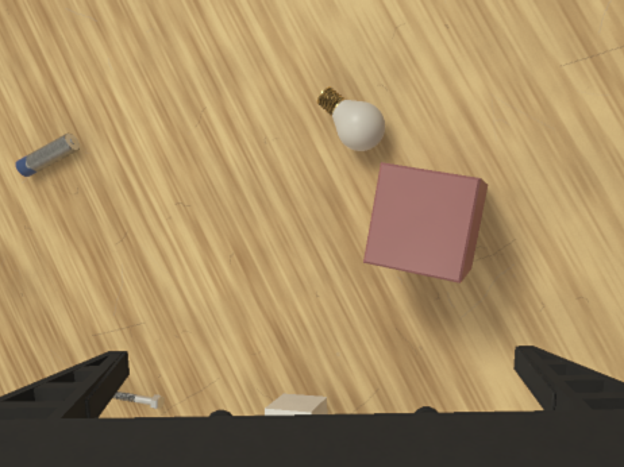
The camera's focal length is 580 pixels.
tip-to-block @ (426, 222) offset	Right 51 millimeters, up 10 millimeters and forward 137 millimeters.
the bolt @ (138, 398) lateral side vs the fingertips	Left.
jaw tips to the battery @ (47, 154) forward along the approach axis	294 millimeters.
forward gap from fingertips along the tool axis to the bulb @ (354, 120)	206 millimeters.
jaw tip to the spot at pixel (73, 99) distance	369 millimeters.
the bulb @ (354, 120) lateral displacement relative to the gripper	Right 19 millimeters.
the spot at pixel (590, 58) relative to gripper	Right 154 millimeters, up 93 millimeters and forward 198 millimeters.
